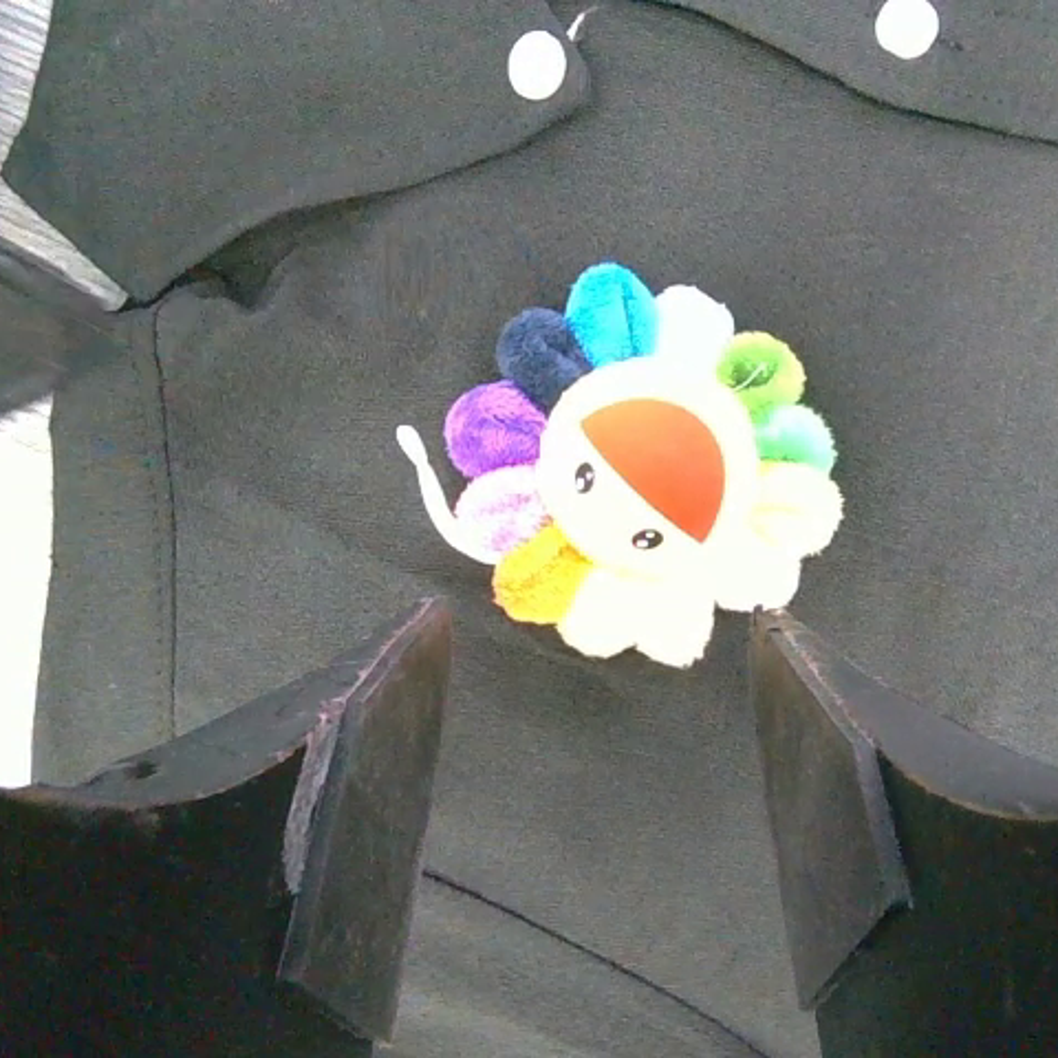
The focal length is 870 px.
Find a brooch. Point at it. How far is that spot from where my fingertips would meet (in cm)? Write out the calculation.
Where the fingertips would meet: pixel (597, 632), depth ≈ 14.9 cm
Brooch: pixel (655, 472), depth ≈ 15.4 cm
Forward = object depth - fingertip depth = 15.4 - 14.9 = 0.5 cm
Right of the fingertips ≈ 1.0 cm
Down from the fingertips ≈ -2.8 cm
Total distance = √(forward² + right² + down²) = √(0.5² + 1.0² + (-2.8)²) = 3.0 cm
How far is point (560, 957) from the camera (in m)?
0.18
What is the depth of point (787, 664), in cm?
11.8
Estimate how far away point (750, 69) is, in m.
0.16
